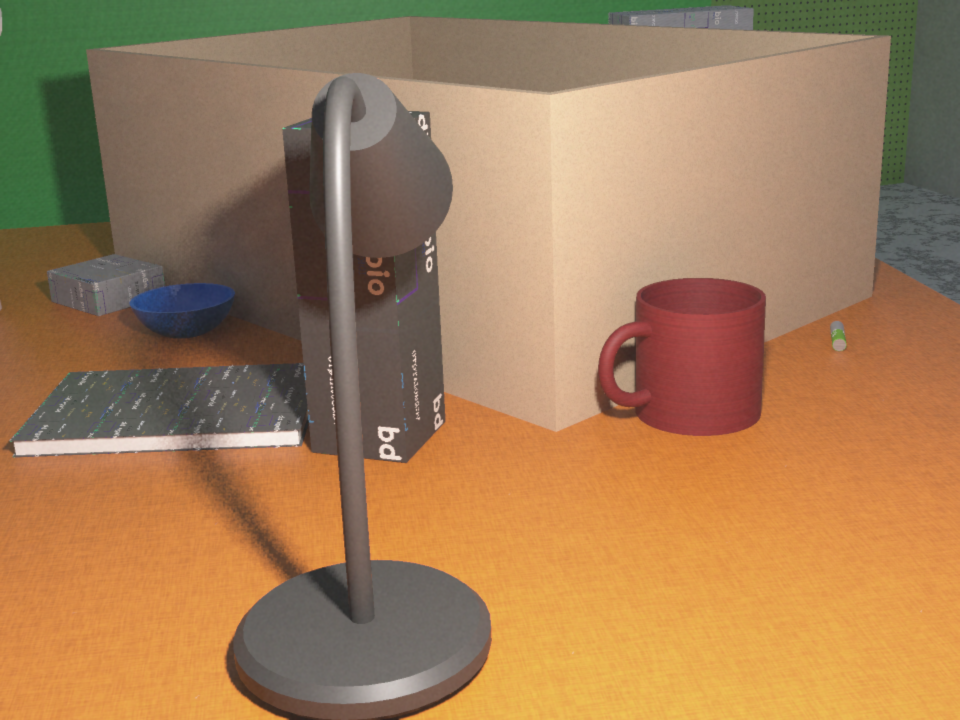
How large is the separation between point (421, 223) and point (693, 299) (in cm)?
28.1

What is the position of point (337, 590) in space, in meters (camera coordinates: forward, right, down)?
(0.596, -0.069, 0.112)

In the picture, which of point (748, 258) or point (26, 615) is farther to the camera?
point (748, 258)

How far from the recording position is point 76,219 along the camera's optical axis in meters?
1.592

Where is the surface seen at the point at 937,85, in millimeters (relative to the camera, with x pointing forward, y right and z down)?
(5135, 1907, -1144)

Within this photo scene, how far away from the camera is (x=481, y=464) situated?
771 mm

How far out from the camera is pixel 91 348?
1.016 meters

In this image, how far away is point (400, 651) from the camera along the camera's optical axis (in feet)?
1.786

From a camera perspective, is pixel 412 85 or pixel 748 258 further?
pixel 748 258

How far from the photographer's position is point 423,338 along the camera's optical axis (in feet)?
2.580

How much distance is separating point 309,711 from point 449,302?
39.2 centimetres

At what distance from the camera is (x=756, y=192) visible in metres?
0.914

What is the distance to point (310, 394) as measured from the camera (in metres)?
0.783

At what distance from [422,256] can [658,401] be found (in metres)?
0.181

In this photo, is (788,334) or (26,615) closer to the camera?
(26,615)

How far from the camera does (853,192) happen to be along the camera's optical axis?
101.1 cm

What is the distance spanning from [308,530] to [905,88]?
5134 millimetres

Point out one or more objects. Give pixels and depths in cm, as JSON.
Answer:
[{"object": "book", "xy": [169, 411], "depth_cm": 84.3}, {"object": "box", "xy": [103, 283], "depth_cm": 109.7}]
